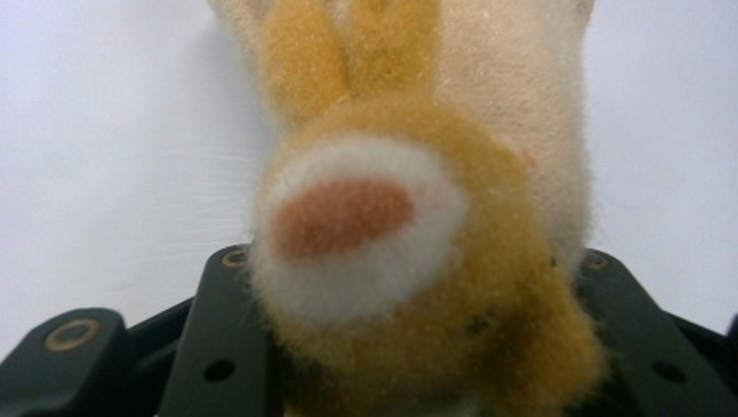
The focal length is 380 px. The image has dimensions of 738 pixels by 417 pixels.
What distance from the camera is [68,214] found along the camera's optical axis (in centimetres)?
11.9

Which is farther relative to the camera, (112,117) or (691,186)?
(691,186)

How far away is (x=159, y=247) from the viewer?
0.117m

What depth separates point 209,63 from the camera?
0.133 m

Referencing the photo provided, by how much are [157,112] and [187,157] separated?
0.019 metres

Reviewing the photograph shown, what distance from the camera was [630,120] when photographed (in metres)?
0.150

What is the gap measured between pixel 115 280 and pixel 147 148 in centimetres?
4.5

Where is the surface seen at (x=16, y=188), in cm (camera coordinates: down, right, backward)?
(-0.6, -11.1, -11.8)

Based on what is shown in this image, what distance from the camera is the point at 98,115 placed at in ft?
0.412

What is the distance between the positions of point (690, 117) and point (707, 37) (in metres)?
0.040

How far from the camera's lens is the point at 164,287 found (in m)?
0.108

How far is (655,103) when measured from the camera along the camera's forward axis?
15.3 centimetres

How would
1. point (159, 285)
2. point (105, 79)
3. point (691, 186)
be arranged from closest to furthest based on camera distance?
point (159, 285) → point (105, 79) → point (691, 186)

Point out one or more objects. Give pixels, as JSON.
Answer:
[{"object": "plush toy", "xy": [409, 261]}]

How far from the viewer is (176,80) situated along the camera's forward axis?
131 millimetres

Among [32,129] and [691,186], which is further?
[691,186]

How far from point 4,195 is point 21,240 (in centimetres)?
1.5

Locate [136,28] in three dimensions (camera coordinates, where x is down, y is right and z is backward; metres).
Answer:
(-0.064, -0.082, -0.132)
